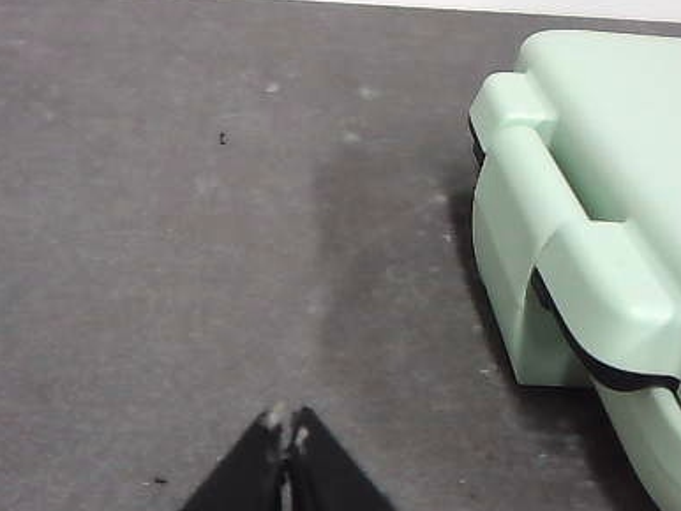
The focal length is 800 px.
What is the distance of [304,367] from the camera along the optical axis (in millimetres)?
304

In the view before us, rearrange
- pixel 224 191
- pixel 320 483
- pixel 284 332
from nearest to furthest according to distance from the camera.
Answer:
1. pixel 320 483
2. pixel 284 332
3. pixel 224 191

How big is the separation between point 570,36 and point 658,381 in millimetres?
209

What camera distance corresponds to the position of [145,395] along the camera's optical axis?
28.3 cm

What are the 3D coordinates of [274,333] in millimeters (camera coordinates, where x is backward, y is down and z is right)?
(-318, 31, -26)

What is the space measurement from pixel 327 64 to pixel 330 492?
0.50 metres

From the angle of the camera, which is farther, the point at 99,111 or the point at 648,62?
the point at 99,111

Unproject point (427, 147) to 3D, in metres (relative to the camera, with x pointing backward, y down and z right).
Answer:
(-0.470, -0.063, 0.051)

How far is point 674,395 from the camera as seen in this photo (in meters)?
0.23

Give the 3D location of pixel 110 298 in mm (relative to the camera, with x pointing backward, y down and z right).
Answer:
(-325, 18, -95)

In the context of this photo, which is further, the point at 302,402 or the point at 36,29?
the point at 36,29

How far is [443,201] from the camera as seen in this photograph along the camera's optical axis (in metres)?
0.42

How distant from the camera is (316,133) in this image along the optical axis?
1.552 feet

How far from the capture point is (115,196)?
1.283 feet

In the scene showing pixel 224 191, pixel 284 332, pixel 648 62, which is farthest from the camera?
pixel 224 191

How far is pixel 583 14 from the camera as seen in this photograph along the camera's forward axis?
0.72 m

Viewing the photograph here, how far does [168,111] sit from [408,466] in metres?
0.29

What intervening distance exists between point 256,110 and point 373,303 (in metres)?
0.20

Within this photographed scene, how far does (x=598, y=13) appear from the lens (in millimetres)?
718

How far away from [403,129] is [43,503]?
0.32 m

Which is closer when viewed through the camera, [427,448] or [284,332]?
[427,448]

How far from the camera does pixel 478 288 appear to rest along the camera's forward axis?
0.36 metres

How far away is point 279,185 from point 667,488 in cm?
24.5
